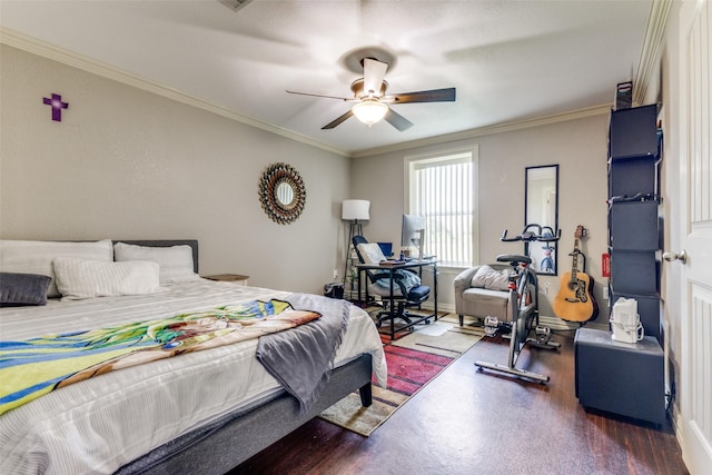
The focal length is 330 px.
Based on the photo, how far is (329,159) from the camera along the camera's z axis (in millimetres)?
5258

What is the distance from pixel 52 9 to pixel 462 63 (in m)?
2.93

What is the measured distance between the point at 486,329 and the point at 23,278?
3.40 meters

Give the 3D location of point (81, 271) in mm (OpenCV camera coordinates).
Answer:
(-1879, 236, 2244)

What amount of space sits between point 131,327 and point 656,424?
2.90m

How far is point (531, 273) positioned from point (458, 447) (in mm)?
2307

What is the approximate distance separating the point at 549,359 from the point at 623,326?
104 cm

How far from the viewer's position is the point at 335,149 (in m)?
5.32

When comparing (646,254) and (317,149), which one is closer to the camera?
(646,254)

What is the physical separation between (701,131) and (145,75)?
3.83 m

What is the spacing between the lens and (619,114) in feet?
7.91

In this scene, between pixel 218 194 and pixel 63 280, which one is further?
pixel 218 194

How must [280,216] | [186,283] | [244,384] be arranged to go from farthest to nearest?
[280,216], [186,283], [244,384]

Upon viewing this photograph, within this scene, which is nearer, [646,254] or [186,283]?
[646,254]

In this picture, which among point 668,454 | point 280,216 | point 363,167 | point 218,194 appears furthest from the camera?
point 363,167

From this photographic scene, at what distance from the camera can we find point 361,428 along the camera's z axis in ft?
6.13

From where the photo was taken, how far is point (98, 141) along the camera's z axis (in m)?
2.80

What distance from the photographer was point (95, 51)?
2.60m

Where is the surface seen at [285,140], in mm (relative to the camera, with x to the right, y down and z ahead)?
(-967, -1324, 4480)

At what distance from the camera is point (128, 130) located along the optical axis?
297 centimetres

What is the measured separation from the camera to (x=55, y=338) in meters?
1.36

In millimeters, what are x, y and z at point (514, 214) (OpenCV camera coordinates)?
(2022, -298, 4176)

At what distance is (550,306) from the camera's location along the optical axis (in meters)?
3.91
